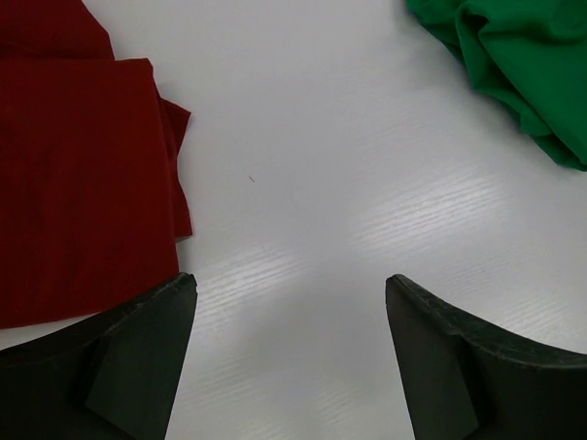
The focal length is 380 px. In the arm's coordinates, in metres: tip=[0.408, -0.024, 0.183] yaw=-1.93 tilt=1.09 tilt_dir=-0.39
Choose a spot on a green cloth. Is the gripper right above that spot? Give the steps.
Green cloth: at (539, 55)
Going straight down, the gripper lands at: (290, 298)
Error right in the image ≈ 0.208 m
Error up in the image ≈ 0.195 m
Image right, in the arm's axes = (cos(yaw), sin(yaw)) = (cos(-1.93), sin(-1.93)) = (-0.352, -0.936)
Image up, in the arm's axes = (-sin(yaw), cos(yaw)) = (0.936, -0.352)
Move = error right × image right + error up × image up = 0.208 × (-0.352, -0.936) + 0.195 × (0.936, -0.352) = (0.109, -0.263) m
Target = tip + move = (0.408, -0.024) + (0.109, -0.263) = (0.517, -0.287) m
Distance to move = √(0.109² + (-0.263)²) = 0.285 m
Lined up (within 0.02 m)? 0.285 ≥ 0.02, so no
